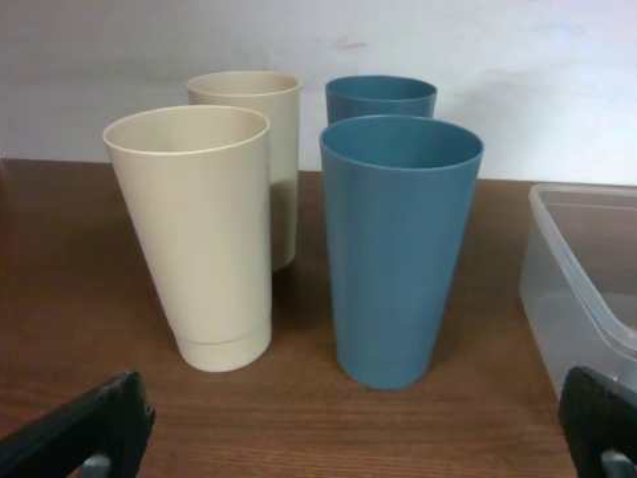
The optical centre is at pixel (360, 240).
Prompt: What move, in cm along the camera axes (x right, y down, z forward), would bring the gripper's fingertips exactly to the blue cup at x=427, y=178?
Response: (3.3, -6.2, 10.6)

